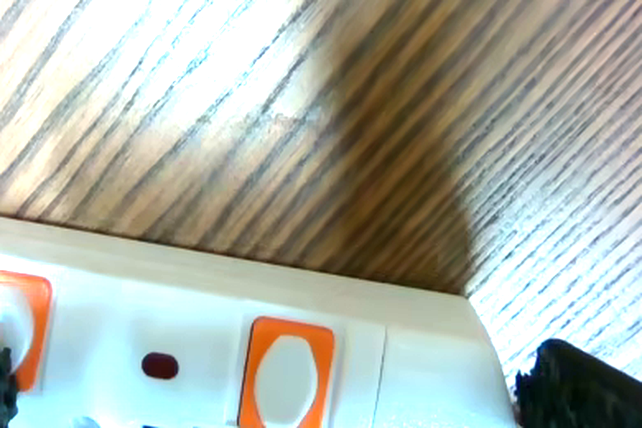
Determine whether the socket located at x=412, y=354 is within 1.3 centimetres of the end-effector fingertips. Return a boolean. False
